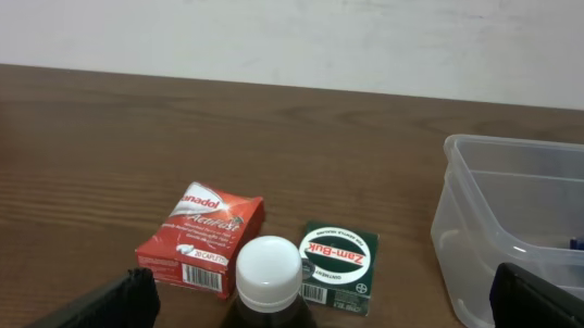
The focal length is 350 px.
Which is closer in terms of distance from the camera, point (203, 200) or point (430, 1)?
point (203, 200)

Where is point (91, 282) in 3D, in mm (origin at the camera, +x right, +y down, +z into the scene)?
(-152, 91, 279)

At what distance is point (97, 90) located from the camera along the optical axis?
56.0 centimetres

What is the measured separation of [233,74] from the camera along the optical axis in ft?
1.983

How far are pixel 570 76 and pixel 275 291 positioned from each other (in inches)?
25.79

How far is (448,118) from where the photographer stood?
0.540m

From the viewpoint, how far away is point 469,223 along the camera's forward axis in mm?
236

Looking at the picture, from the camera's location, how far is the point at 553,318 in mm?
69

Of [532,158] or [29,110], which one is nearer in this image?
[532,158]

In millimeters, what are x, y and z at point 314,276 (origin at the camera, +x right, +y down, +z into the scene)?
(17, 82, 259)

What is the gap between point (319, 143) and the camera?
46.1 centimetres

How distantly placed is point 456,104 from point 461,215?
390 mm

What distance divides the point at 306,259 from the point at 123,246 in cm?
15.9

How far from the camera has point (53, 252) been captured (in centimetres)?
30.2

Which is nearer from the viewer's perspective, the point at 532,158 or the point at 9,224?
the point at 532,158

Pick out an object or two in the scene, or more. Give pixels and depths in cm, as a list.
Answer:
- small white-capped bottle [269,288]: 15.3 cm

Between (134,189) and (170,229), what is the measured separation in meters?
0.121

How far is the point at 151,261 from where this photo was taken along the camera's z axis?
26.6cm
